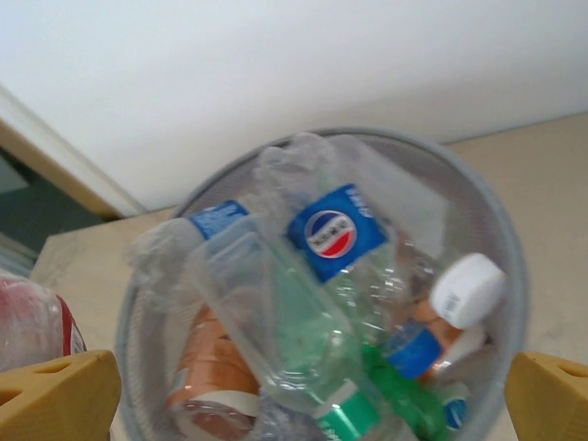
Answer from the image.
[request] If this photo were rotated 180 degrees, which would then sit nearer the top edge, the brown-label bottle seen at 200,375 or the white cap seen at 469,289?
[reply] the brown-label bottle
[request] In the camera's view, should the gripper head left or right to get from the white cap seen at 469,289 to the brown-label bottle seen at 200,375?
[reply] left
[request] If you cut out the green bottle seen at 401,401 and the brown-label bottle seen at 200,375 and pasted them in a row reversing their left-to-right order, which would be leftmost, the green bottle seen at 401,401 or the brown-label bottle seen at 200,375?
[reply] the green bottle
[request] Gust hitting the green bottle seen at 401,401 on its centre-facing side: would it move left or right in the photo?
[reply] right
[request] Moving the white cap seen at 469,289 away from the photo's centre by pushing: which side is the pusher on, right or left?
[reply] left
